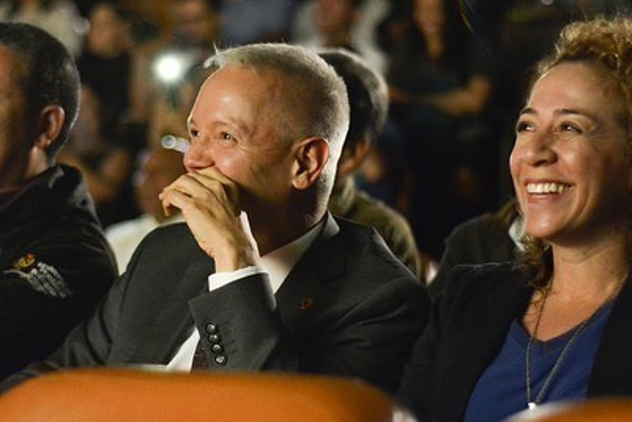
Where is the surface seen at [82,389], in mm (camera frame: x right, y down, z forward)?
(-178, 137, 1012)

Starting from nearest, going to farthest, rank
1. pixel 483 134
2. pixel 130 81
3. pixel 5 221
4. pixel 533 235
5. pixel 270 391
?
pixel 270 391, pixel 533 235, pixel 5 221, pixel 483 134, pixel 130 81

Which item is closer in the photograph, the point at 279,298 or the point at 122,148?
the point at 279,298

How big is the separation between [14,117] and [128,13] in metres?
2.99

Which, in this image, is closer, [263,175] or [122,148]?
[263,175]

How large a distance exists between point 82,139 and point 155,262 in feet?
7.97

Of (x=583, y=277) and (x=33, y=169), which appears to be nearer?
(x=583, y=277)

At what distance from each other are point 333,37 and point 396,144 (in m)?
0.86

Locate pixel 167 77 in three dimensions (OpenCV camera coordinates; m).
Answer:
(-0.48, -0.43, 4.29)

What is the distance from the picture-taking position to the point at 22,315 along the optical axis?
1877 mm

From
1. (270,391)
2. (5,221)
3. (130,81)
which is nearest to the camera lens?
(270,391)

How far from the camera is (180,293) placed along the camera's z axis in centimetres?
171

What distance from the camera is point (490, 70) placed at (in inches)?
154

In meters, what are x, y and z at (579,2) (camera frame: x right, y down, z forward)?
(0.81, -0.65, 4.18)

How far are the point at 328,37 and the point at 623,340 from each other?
2.90m

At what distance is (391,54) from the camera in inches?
162

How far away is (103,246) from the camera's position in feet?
6.63

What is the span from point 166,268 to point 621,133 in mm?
607

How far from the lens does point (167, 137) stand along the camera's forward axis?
3.14 m

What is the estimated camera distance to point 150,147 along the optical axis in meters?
3.99

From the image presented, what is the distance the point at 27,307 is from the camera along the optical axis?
6.18 feet

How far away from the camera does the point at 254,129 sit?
5.55 ft

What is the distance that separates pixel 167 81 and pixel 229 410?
339 centimetres
